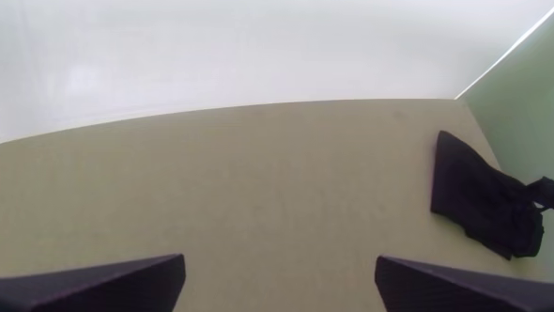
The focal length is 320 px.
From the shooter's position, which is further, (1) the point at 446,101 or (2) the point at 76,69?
(1) the point at 446,101

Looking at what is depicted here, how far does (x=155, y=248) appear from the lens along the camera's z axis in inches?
13.43

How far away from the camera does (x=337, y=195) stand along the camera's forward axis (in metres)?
0.463

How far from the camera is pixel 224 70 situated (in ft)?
1.865

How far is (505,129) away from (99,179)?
83.86 inches

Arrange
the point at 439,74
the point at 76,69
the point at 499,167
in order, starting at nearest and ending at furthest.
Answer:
the point at 76,69 → the point at 499,167 → the point at 439,74

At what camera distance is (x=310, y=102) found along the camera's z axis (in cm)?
53.5

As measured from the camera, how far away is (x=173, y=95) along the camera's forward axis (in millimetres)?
577

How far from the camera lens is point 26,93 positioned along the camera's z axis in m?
0.406

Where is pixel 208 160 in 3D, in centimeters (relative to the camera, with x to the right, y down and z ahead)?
(-8.9, 0.5, 41.9)

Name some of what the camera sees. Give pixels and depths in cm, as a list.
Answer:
- t-shirt (479,195): 54.6 cm

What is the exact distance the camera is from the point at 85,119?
20.72 inches

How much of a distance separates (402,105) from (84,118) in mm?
623

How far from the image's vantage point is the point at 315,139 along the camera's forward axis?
1.639ft

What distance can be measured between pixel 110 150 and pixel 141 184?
2.51 inches

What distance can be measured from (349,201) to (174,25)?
0.369 meters

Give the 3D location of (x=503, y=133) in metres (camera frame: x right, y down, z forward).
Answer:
(1.431, -0.169, 1.687)

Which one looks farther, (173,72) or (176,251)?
(173,72)
